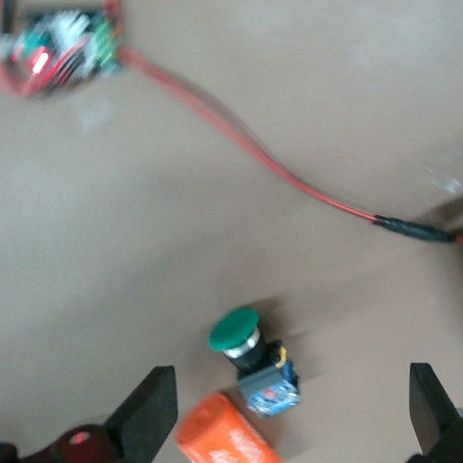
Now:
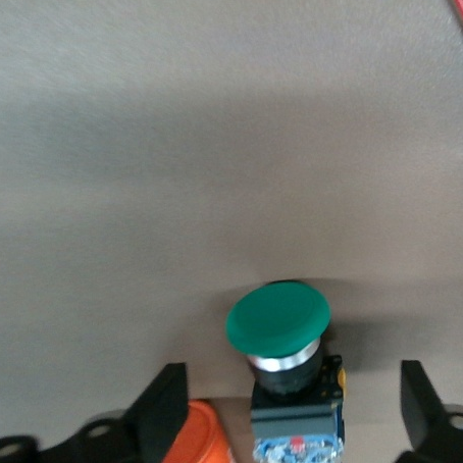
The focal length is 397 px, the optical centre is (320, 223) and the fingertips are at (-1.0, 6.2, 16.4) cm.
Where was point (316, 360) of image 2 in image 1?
[261, 344]
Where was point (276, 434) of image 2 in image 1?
[254, 390]
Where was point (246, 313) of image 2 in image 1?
[217, 332]
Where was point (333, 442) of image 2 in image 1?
[287, 386]
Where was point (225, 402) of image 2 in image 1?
[232, 388]
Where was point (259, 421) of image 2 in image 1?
[242, 386]
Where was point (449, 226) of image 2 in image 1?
[306, 253]
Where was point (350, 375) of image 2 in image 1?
[293, 350]
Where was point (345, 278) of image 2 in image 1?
[266, 298]
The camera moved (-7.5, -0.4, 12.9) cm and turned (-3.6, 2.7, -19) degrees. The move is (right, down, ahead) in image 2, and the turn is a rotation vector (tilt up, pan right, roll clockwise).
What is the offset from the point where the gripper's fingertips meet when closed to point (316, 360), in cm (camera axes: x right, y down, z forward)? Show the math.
Match in image 1: (261, 344)
Lens distortion: small
Without the rotation = (261, 344) rotated by (3.6, -2.7, 19) degrees = (211, 290)
Parallax in x = 211 − 316 = -105 px
Pixels from centre = 211 − 320 = -109 px
Depth = (focal length × move right − pixels from centre × move ahead) ÷ parallax = (397 × (-7.5) − (-109) × 12.9) ÷ (-105) = (-2977.5 − (-1406.1)) ÷ (-105) = -1571.4 ÷ (-105) = 15.0 cm
Right of the camera = (x − centre x) × depth ÷ focal length = (316 − 320) × 15.0 ÷ 397 = -0.2 cm
Down from the camera = (y − centre y) × depth ÷ focal length = (360 − 223) × 15.0 ÷ 397 = 5.2 cm
Offset = (right, down, depth) − fingertips = (-0.2, 5.2, 15.0) − (-1.0, 6.2, 16.4) = (0.8, -1.0, -1.4) cm
Between the fingers? maybe
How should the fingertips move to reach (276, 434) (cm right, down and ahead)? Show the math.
Match in image 1: (254, 390)
Lens distortion: small
Without the rotation = (254, 390) rotated by (3.6, -2.7, 19) degrees = (190, 331)
Parallax in y = 331 − 434 = -103 px
Pixels from centre = 331 − 223 = 108 px
Depth = (focal length × move down − pixels from centre × move ahead) ÷ parallax = (397 × (-0.4) − 108 × 12.9) ÷ (-103) = (-158.8 − 1393.2) ÷ (-103) = -1552 ÷ (-103) = 15.1 cm
Right of the camera = (x − centre x) × depth ÷ focal length = (276 − 320) × 15.1 ÷ 397 = -1.7 cm
Down from the camera = (y − centre y) × depth ÷ focal length = (434 − 223) × 15.1 ÷ 397 = 8.0 cm
Offset = (right, down, depth) − fingertips = (-1.7, 8.0, 15.1) − (-1.0, 6.2, 16.4) = (-0.7, 1.8, -1.3) cm
Between the fingers? maybe
